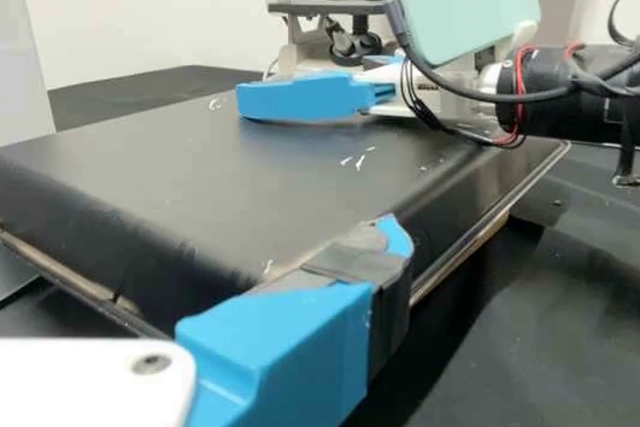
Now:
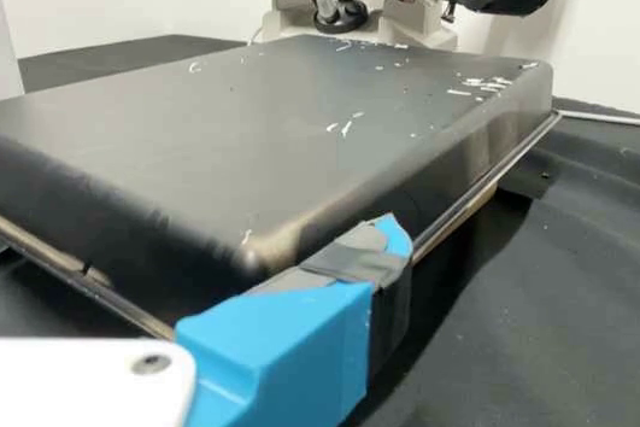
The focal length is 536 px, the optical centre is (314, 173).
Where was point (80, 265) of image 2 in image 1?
[109, 295]
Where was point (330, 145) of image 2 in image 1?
[345, 178]
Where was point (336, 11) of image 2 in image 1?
[352, 44]
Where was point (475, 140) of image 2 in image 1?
[484, 171]
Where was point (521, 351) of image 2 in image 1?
[534, 379]
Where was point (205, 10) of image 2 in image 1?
[223, 42]
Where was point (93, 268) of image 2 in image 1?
[122, 297]
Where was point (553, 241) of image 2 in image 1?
[566, 269]
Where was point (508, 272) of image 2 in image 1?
[520, 299]
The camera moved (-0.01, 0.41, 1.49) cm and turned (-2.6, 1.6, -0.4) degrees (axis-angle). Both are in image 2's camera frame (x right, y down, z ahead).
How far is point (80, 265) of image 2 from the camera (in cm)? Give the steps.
Match in image 1: (109, 295)
Lens distortion: small
Without the rotation = (109, 295) rotated by (2.6, -1.6, 0.4) degrees = (93, 269)
Disparity in x = 93 - 80 = 13 px
Pixels from centre = 93 - 314 = -221 px
Depth = (focal length × move right - pixels from centre × move ahead) / disparity = (536 × (-0.01) - (-221) × 1.49) / 13 = (-5.36 - (-329.29)) / 13 = 323.93 / 13 = 24.9 cm
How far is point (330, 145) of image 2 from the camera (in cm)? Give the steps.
Match in image 1: (345, 178)
Lens distortion: small
Without the rotation = (345, 178) rotated by (2.6, -1.6, 0.4) degrees = (330, 154)
Disparity in y = 154 - 145 = 9 px, too small to triangulate
Estimated depth ≈ 27.2 cm
